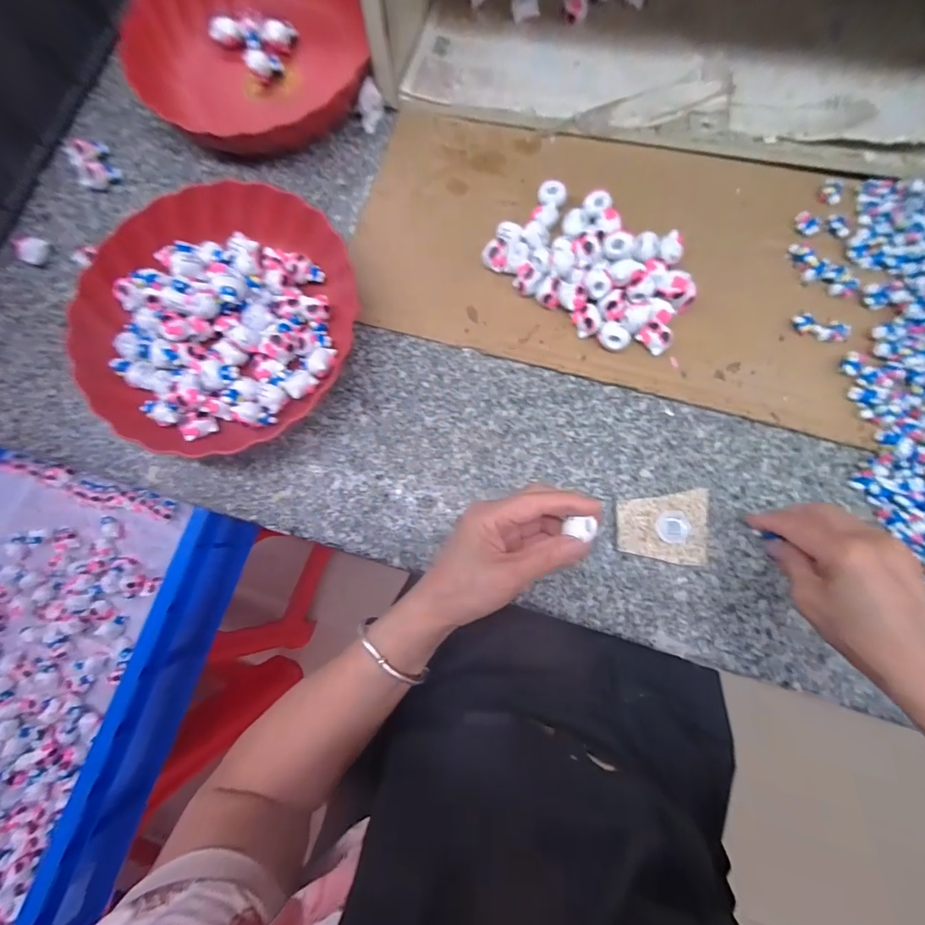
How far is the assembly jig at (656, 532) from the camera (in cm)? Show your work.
Edge pixels: (616, 527), (708, 527)
Real span ≈ 7.6 cm
Apparent span = 708 − 616 = 92 px
Focal length ≈ 420 px
Depth = focal length × real span ÷ apparent span = 420 × 7.6 ÷ 92 = 34.7 cm
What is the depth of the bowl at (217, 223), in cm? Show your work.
Edge pixels: (68, 318), (357, 318)
Real span ≈ 25.7 cm
Apparent span = 357 − 68 = 289 px
Depth = focal length × real span ÷ apparent span = 420 × 25.7 ÷ 289 = 37.3 cm
